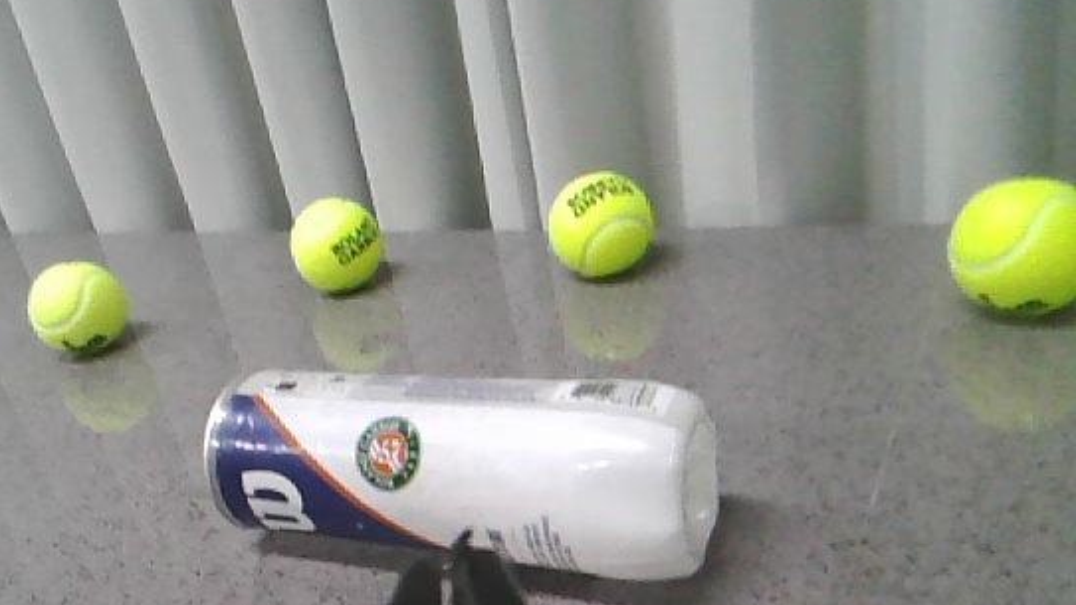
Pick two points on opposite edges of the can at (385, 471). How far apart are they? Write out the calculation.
True span ≈ 21.2 cm
Opposite edges: (206, 467), (717, 481)
Span in the image = √((717 - 206)² + (481 - 467)²) = 511 px
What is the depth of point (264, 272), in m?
0.813
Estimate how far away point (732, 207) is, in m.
0.692
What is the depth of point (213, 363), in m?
0.660
